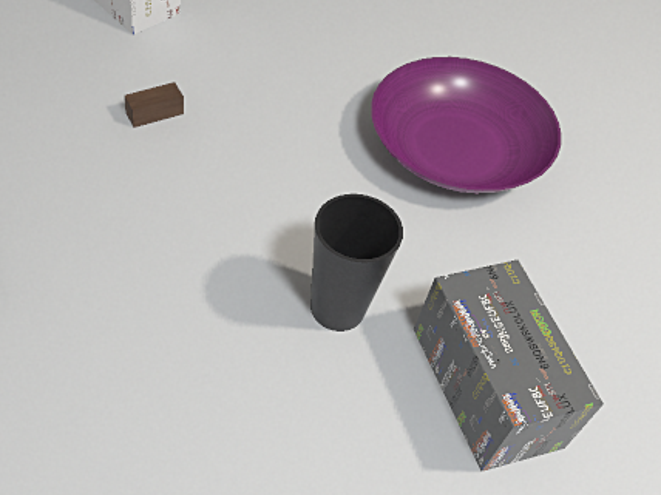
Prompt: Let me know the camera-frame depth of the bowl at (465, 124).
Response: 87.0 cm, roughly.

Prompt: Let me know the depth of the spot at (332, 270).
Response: 62.4 cm, roughly.

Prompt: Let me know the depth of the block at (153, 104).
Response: 80.1 cm, roughly.

